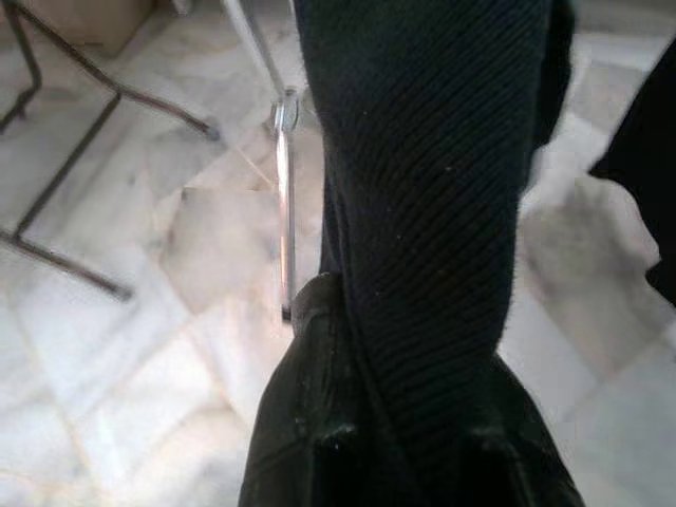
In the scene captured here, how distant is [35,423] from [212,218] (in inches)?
19.96

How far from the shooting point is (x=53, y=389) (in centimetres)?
80.7

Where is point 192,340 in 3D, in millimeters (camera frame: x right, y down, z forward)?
(-285, 166, 818)

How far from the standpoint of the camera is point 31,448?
760 millimetres

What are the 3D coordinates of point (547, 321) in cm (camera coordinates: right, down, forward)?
(38.5, 12.6, 79.4)

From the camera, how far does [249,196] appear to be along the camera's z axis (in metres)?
0.970

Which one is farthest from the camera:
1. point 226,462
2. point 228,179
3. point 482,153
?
point 228,179

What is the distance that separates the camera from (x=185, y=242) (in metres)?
0.925

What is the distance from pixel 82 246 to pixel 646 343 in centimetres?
116.0

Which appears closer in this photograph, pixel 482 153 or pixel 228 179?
pixel 482 153

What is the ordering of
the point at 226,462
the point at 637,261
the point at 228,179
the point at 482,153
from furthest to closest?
1. the point at 228,179
2. the point at 637,261
3. the point at 226,462
4. the point at 482,153

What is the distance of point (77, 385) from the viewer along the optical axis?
0.804m

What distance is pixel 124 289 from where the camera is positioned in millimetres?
865

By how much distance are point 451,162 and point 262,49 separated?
1.861 feet

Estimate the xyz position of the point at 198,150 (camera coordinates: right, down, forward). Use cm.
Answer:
(-35.7, -25.8, 106.3)

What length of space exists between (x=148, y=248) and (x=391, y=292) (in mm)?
967

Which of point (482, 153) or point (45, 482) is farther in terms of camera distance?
point (45, 482)

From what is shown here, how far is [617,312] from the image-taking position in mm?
794

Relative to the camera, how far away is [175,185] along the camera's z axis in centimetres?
101.0

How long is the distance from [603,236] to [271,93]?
2.292 feet

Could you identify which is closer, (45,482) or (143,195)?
(45,482)

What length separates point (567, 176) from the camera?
926 millimetres

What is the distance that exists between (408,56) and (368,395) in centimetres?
4.6
